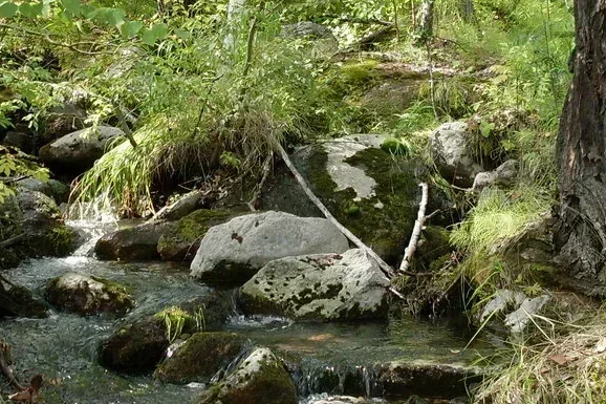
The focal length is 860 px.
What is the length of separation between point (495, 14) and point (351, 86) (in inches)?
96.6

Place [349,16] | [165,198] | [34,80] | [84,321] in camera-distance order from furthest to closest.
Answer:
[349,16]
[165,198]
[34,80]
[84,321]

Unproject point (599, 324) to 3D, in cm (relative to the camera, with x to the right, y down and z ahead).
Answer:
(156, 65, 470)

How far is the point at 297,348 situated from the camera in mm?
6094

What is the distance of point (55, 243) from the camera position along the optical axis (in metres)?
8.32

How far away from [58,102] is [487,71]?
453 cm

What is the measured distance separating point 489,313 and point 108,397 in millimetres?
2592

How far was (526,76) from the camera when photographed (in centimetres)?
734

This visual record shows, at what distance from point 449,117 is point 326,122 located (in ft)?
4.50

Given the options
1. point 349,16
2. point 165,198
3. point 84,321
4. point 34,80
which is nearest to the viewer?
point 84,321

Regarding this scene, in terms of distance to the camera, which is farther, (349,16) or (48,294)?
(349,16)

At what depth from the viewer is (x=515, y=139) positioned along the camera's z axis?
765 cm

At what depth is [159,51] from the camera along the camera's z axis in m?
8.96

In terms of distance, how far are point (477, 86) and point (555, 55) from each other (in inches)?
78.2

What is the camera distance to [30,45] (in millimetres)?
10440

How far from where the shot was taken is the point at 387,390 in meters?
5.46

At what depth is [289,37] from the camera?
10.2 meters

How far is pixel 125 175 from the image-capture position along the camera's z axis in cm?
931

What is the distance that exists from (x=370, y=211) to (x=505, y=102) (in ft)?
5.35

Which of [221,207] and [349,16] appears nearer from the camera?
[221,207]

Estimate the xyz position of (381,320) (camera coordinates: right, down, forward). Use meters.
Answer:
(0.60, 0.92, 6.77)

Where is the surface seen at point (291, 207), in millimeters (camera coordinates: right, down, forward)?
(-116, 50, 8586)

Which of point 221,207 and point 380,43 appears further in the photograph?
point 380,43
